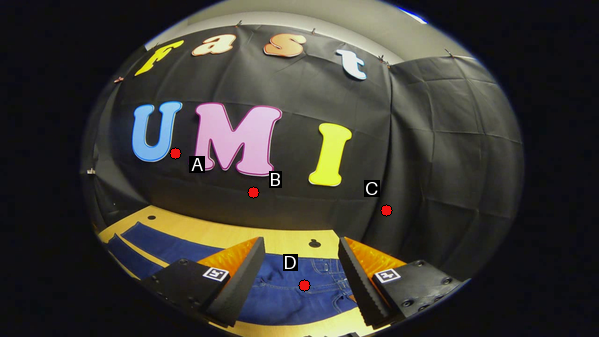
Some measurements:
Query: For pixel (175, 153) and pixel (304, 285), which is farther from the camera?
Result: Pixel (175, 153).
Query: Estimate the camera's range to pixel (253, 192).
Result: Around 58.6 centimetres.
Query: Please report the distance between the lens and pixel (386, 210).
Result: Around 71.1 centimetres.
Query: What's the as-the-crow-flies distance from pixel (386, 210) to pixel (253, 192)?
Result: Around 70.2 centimetres.
